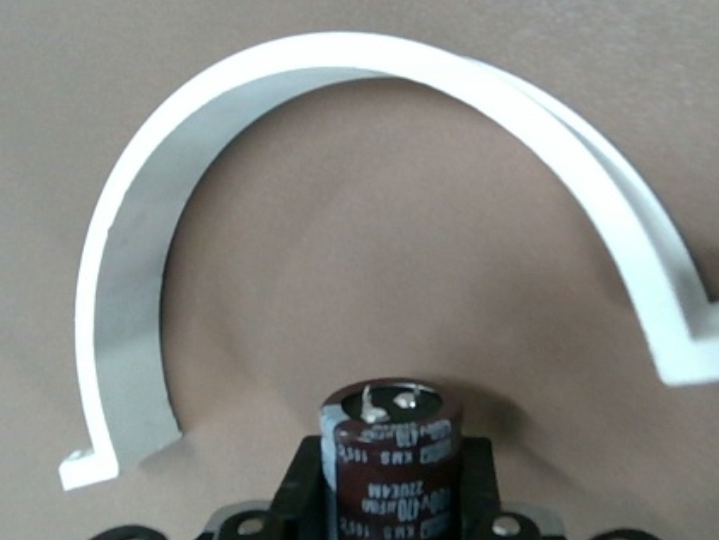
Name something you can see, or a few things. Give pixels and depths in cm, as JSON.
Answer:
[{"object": "white curved bracket", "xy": [397, 72], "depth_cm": 13.3}, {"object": "capacitor", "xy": [390, 493], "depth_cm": 13.0}]

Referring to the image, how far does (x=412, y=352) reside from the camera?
0.551ft

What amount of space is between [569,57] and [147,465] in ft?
0.588

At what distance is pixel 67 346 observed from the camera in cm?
23.2

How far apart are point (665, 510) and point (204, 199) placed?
5.63 inches

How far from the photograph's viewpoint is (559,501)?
15.6 cm

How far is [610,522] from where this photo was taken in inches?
5.91

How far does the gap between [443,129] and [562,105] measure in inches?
1.15

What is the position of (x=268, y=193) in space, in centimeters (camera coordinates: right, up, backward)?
(-2.4, 2.1, -18.1)

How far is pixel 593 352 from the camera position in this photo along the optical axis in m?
0.145

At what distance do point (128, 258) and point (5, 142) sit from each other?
0.253ft

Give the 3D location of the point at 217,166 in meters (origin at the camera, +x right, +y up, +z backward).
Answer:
(-0.039, 0.029, -0.188)

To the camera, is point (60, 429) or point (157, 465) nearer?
point (157, 465)

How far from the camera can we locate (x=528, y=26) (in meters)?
0.139

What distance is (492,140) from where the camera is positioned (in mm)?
148

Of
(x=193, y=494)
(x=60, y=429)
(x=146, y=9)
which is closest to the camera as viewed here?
(x=146, y=9)

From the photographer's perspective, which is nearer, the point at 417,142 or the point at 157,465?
the point at 417,142

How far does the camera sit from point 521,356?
15.4 centimetres
